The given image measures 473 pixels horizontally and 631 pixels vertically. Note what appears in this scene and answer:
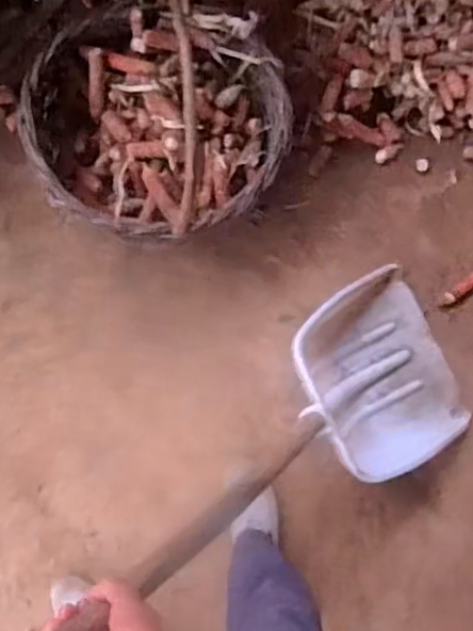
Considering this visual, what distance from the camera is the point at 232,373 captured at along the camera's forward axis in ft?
4.02

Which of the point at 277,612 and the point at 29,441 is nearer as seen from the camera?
the point at 277,612

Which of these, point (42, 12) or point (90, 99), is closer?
point (90, 99)

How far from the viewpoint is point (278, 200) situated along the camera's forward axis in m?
1.36

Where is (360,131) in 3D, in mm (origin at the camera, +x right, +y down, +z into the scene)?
(262, -388, 1378)

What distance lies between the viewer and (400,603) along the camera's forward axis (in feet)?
4.25

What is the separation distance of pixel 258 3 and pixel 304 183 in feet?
1.25

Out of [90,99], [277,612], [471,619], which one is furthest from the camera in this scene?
[471,619]

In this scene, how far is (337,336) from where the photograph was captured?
4.114ft

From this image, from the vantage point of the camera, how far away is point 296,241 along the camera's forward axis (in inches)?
53.36

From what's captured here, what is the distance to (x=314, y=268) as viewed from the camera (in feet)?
4.42

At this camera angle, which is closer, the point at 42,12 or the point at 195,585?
the point at 195,585

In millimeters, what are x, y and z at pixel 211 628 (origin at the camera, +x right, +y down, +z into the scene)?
(-48, 608, 1155)

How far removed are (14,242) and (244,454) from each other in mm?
649

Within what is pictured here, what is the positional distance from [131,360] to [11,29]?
0.73 meters

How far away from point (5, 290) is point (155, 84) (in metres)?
0.50

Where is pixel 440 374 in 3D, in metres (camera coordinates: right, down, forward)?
(0.432, 0.129, 1.341)

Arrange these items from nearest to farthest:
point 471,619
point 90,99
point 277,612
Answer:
point 277,612 → point 90,99 → point 471,619

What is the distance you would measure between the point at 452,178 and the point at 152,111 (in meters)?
0.67

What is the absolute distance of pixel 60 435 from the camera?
1215 mm

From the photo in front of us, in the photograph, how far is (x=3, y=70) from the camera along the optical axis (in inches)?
53.00

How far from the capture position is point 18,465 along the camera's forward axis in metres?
1.21

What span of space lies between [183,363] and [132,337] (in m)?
0.12
